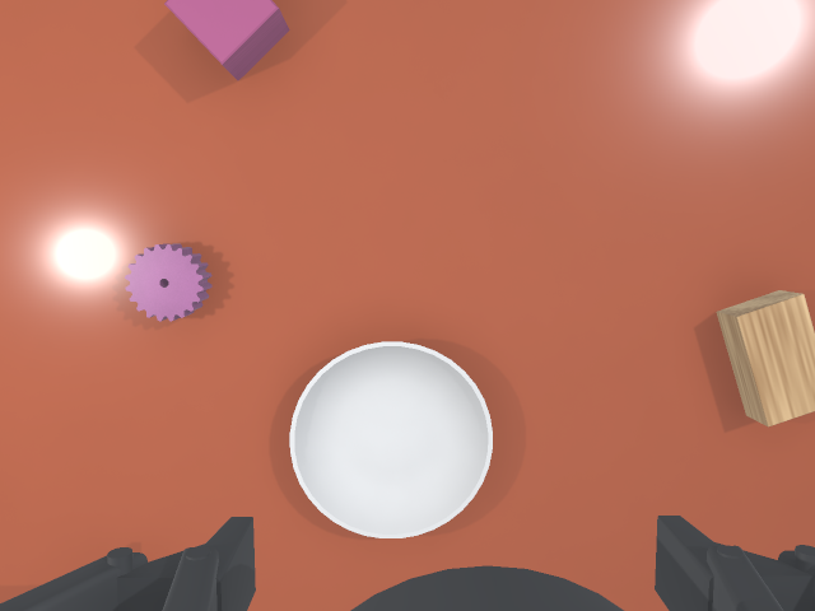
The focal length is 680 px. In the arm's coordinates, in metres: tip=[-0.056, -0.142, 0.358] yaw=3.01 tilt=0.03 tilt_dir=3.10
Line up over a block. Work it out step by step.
Block: pixel (772, 355)
Spot straight below the gripper: (410, 344)
Offset right in the picture ≈ 0.234 m
Offset up in the picture ≈ -0.008 m
Picture right, in the arm's axes = (cos(yaw), sin(yaw)) = (cos(3.01), sin(3.01)) = (-0.991, 0.131)
Picture up, in the arm's axes = (-sin(yaw), cos(yaw)) = (-0.131, -0.991)
Move = offset right · picture right + offset up · picture up = 0.234 · (-0.991, 0.131) + (-0.008) · (-0.131, -0.991) = (-0.231, 0.039) m
New position = tip + move = (-0.056, -0.142) + (-0.231, 0.039) = (-0.287, -0.103) m
Length of the move = √((-0.231)² + 0.039²) = 0.234 m
Already lined up (within 0.02 m)? 0.234 ≥ 0.02, so no
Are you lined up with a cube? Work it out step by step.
Cube: pixel (233, 29)
Spot straight below the gripper: (410, 344)
Offset right in the picture ≈ -0.103 m
Offset up in the picture ≈ 0.188 m
Picture right, in the arm's axes = (cos(yaw), sin(yaw)) = (cos(3.01), sin(3.01)) = (-0.991, 0.131)
Picture up, in the arm's axes = (-sin(yaw), cos(yaw)) = (-0.131, -0.991)
Move = offset right · picture right + offset up · picture up = -0.103 · (-0.991, 0.131) + 0.188 · (-0.131, -0.991) = (0.077, -0.200) m
New position = tip + move = (-0.056, -0.142) + (0.077, -0.200) = (0.021, -0.342) m
Length of the move = √(0.077² + (-0.200)²) = 0.214 m
Lined up (within 0.02 m)? 0.214 ≥ 0.02, so no
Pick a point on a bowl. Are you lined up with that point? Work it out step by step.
Bowl: pixel (391, 439)
Spot straight below the gripper: (410, 344)
Offset right in the picture ≈ -0.012 m
Offset up in the picture ≈ -0.069 m
Picture right, in the arm's axes = (cos(yaw), sin(yaw)) = (cos(3.01), sin(3.01)) = (-0.991, 0.131)
Picture up, in the arm's axes = (-sin(yaw), cos(yaw)) = (-0.131, -0.991)
Move = offset right · picture right + offset up · picture up = -0.012 · (-0.991, 0.131) + (-0.069) · (-0.131, -0.991) = (0.021, 0.067) m
New position = tip + move = (-0.056, -0.142) + (0.021, 0.067) = (-0.035, -0.075) m
Length of the move = √(0.021² + 0.067²) = 0.070 m
Lined up (within 0.02 m)? 0.070 ≥ 0.02, so no
